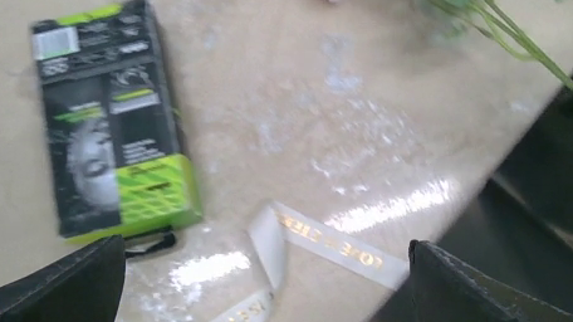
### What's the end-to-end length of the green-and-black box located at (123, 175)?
18.5 cm

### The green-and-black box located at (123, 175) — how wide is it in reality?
10.0 cm

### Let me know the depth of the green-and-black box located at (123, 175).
36.1 cm

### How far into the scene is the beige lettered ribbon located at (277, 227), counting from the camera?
38.6 cm

